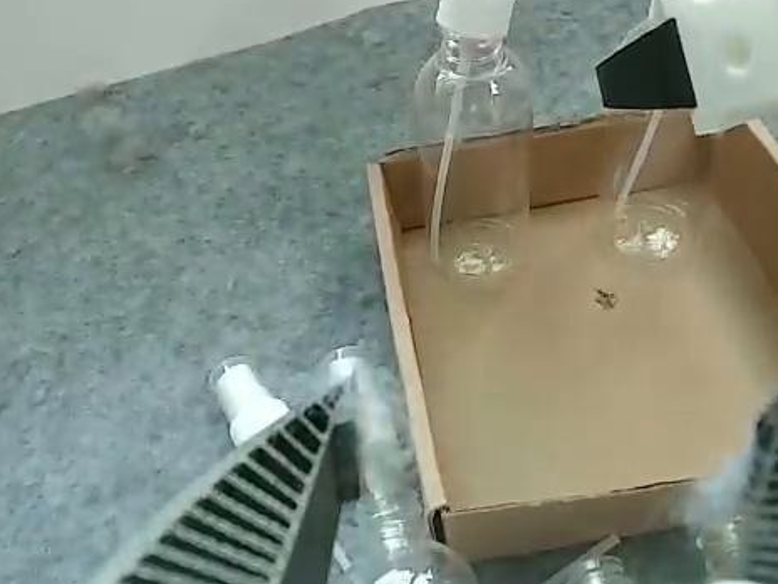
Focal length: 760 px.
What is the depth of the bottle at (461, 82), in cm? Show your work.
True size ≈ 3.8 cm
Edges: (416, 82), (529, 82)
Size in pixels = 529 − 416 = 113 px
Depth = focal length × true size ÷ size in pixels = 760 × 3.8 ÷ 113 = 25.6 cm
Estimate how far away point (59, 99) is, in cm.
42.6
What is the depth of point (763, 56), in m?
0.174
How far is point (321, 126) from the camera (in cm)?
38.7
